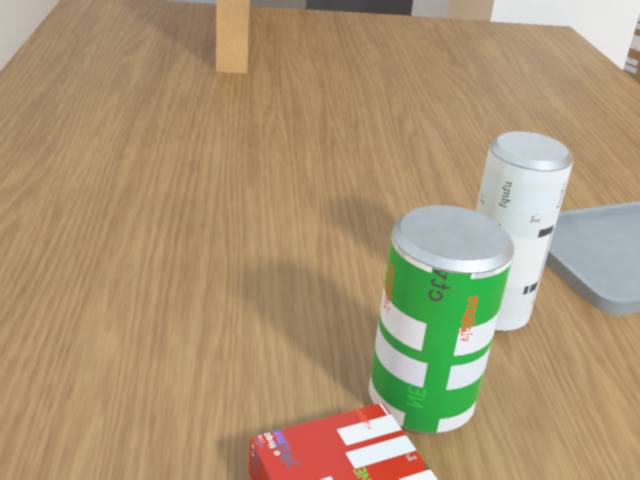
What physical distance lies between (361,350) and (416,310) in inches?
4.49

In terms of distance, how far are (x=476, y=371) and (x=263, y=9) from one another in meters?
0.908

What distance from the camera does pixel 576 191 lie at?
744 millimetres

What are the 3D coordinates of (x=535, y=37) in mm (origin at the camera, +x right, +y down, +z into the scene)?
(337, -316, 1196)

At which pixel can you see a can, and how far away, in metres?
(524,211), 0.486 metres

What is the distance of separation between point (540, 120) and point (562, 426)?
0.511 meters

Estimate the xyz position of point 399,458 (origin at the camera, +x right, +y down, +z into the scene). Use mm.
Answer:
(41, 113, 397)

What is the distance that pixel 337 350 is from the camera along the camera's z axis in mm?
511

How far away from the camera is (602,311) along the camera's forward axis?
1.882 ft

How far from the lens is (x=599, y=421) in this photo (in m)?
0.473

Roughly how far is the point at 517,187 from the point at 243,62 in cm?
54.7

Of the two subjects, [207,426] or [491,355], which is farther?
[491,355]

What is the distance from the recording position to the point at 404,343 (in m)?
0.422

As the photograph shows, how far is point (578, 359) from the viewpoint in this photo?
0.523m

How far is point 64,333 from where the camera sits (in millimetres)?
503

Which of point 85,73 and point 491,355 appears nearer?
point 491,355

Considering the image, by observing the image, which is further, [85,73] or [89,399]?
[85,73]

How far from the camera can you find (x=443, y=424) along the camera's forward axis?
1.458 feet
